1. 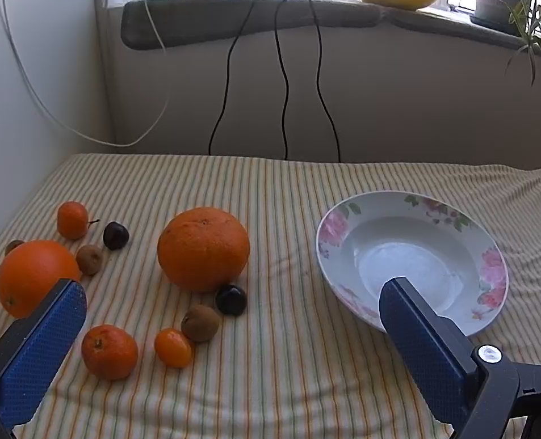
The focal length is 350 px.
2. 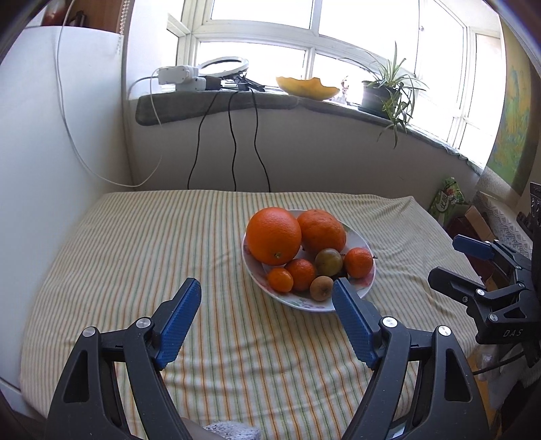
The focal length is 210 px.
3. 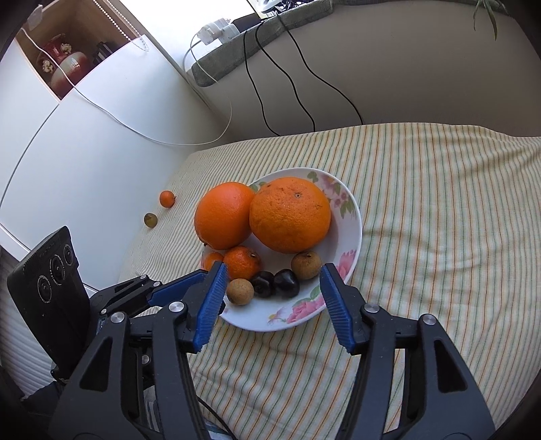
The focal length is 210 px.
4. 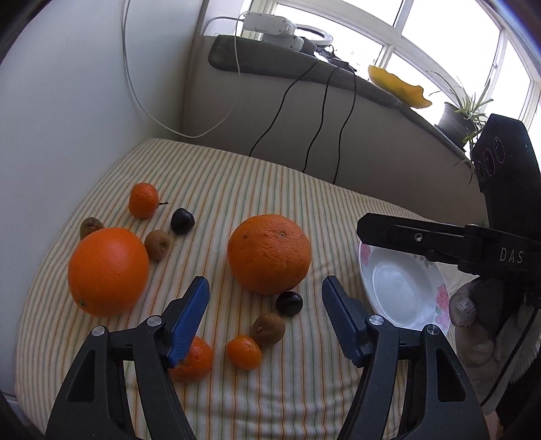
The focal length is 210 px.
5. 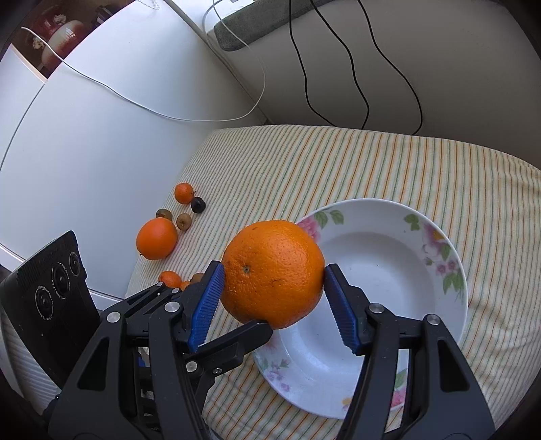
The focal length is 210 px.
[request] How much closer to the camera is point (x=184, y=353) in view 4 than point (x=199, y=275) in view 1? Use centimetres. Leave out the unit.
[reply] 19
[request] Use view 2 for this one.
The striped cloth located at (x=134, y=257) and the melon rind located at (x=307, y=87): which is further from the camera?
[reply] melon rind
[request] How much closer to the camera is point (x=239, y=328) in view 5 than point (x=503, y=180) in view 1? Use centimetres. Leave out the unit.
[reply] 33
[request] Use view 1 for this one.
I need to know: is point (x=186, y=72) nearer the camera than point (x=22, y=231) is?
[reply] no
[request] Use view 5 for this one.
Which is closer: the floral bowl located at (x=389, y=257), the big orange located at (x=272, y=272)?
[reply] big orange
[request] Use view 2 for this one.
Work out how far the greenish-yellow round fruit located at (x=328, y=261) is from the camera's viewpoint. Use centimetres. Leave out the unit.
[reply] 23
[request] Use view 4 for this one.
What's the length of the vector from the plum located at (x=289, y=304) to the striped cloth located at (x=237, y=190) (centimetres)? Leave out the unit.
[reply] 16
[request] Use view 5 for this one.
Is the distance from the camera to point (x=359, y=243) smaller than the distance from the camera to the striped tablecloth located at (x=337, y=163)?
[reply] yes
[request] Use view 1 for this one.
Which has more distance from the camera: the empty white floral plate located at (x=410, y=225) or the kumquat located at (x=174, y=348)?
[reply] empty white floral plate
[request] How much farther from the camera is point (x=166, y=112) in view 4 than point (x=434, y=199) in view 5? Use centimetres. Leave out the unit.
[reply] 19
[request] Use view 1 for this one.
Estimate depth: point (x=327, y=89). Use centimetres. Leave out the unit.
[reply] 54
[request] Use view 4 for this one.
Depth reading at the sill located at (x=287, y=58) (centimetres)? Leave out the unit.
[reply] 32
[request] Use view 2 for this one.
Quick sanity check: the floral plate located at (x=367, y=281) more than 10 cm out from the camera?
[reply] yes
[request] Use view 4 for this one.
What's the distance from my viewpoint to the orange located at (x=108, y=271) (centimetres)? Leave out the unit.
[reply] 10
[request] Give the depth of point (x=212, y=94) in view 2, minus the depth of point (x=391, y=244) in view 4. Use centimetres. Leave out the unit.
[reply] 32
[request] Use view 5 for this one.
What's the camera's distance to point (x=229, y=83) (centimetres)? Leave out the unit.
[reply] 45
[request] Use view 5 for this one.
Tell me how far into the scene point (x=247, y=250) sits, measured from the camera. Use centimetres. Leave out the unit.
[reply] 12
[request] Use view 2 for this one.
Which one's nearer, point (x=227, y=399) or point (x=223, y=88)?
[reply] point (x=227, y=399)
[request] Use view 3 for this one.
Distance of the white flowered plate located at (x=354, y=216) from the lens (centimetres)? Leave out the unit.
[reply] 17
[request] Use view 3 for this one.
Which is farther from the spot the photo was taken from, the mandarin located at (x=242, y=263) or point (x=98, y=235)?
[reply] point (x=98, y=235)
